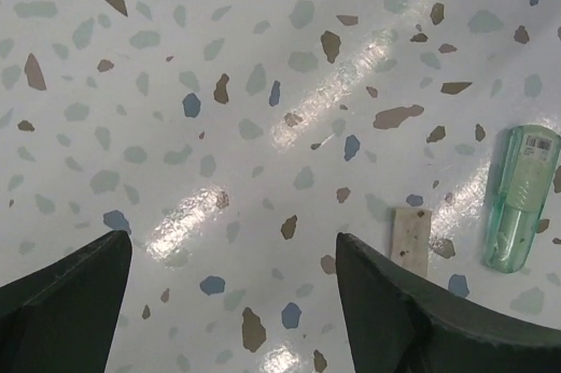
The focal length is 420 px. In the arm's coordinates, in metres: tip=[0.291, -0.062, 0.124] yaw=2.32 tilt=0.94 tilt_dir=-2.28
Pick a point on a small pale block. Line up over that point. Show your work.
Small pale block: at (411, 220)
Spot straight below the gripper: (265, 226)
Error right in the picture ≈ 0.086 m
Error up in the picture ≈ 0.005 m
Picture right, in the arm's axes = (cos(yaw), sin(yaw)) = (cos(2.32), sin(2.32)) = (-0.681, 0.732)
Picture up, in the arm's axes = (-sin(yaw), cos(yaw)) = (-0.732, -0.681)
Move = error right * picture right + error up * picture up = 0.086 * (-0.681, 0.732) + 0.005 * (-0.732, -0.681) = (-0.062, 0.060) m
New position = tip + move = (0.291, -0.062) + (-0.062, 0.060) = (0.229, -0.002) m
Distance to move = sqrt((-0.062)^2 + 0.060^2) = 0.086 m
Lined up before moving (within 0.02 m)? 0.086 >= 0.02, so no
